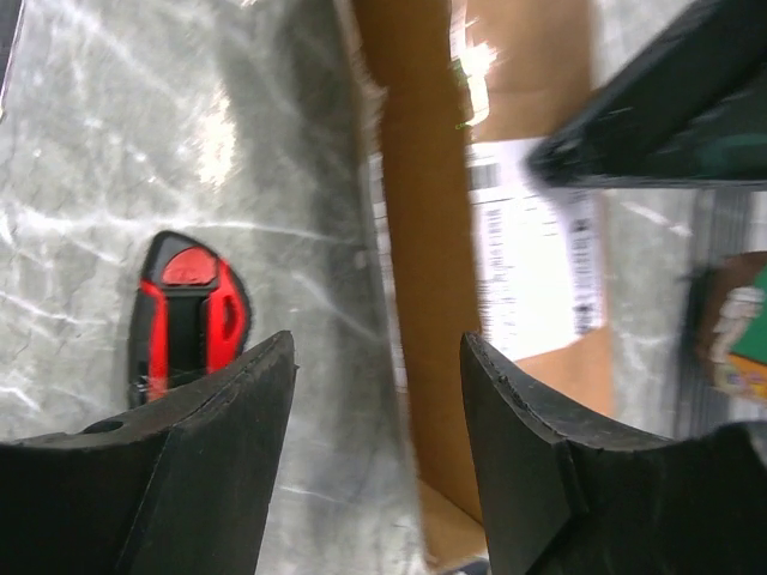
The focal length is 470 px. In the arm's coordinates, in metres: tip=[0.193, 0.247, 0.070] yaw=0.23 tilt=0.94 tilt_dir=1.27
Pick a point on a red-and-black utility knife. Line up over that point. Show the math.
Red-and-black utility knife: pixel (189, 326)
Where the gripper would land: (299, 315)
Error right in the image: about -0.047 m
Error up in the image: about 0.003 m
Image right, in the arm's axes = (cos(yaw), sin(yaw)) = (cos(0.23), sin(0.23)) = (0.974, 0.228)
Image up, in the arm's axes = (-sin(yaw), cos(yaw)) = (-0.228, 0.974)
Move = error right * image right + error up * image up = -0.047 * (0.974, 0.228) + 0.003 * (-0.228, 0.974) = (-0.046, -0.008) m
Goal = tip + move = (0.193, 0.247) + (-0.046, -0.008) = (0.147, 0.239) m
Distance to move = sqrt((-0.046)^2 + (-0.008)^2) = 0.047 m
Lined up before the move (within 0.02 m)? 0.047 >= 0.02, so no
